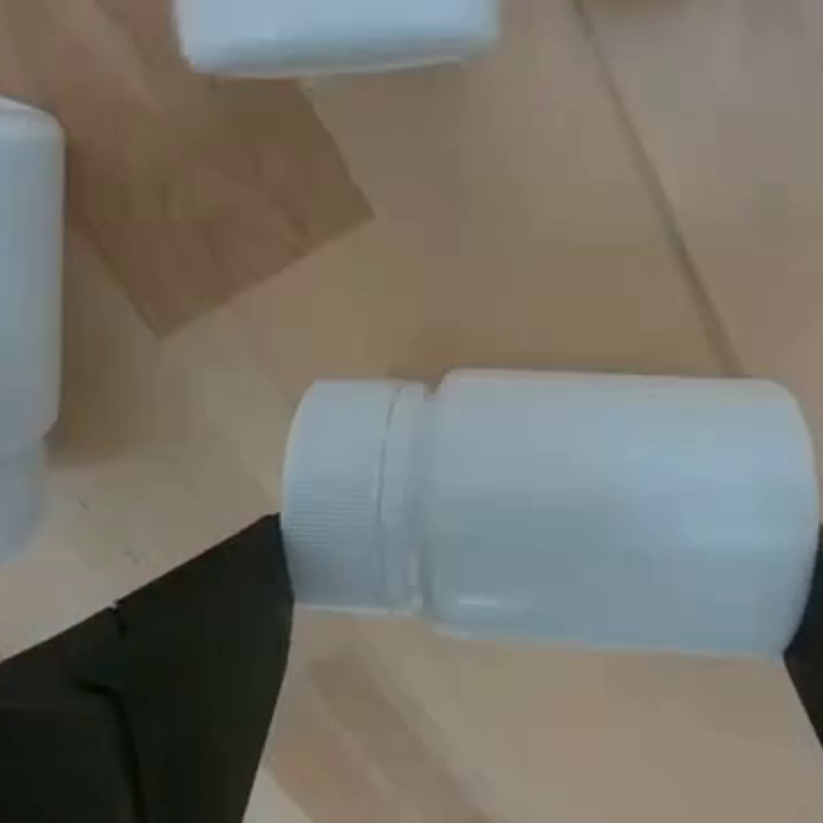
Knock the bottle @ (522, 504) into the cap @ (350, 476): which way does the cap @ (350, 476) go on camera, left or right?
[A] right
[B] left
[B] left
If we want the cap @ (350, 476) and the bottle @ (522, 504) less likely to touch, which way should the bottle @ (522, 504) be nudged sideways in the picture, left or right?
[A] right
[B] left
[A] right
